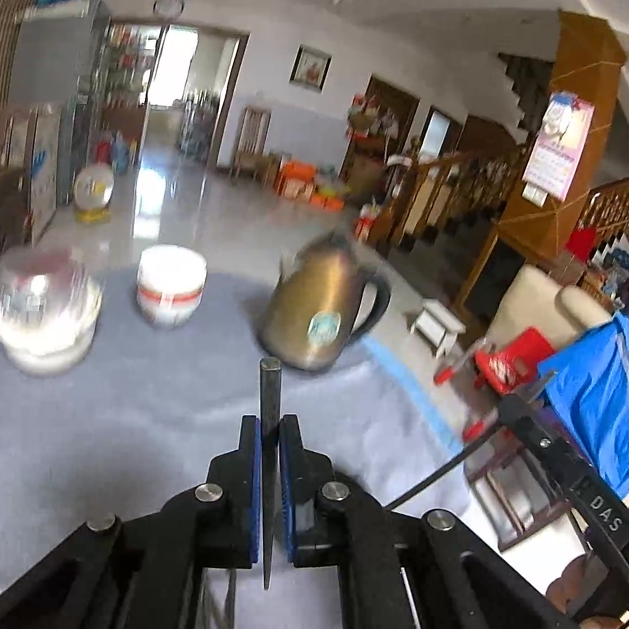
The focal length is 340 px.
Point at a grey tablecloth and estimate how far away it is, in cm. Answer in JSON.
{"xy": [96, 428], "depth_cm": 40.3}
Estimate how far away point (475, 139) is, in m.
4.123
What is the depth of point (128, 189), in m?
3.040
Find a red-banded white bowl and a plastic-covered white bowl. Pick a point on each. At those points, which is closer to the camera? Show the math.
Red-banded white bowl: pixel (169, 288), depth ≈ 53.2 cm
Plastic-covered white bowl: pixel (42, 317), depth ≈ 37.9 cm
Compare the depths: 37.9 < 53.2
Closer to the camera: plastic-covered white bowl
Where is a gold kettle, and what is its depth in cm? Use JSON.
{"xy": [320, 317], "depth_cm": 52.8}
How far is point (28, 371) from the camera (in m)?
0.425
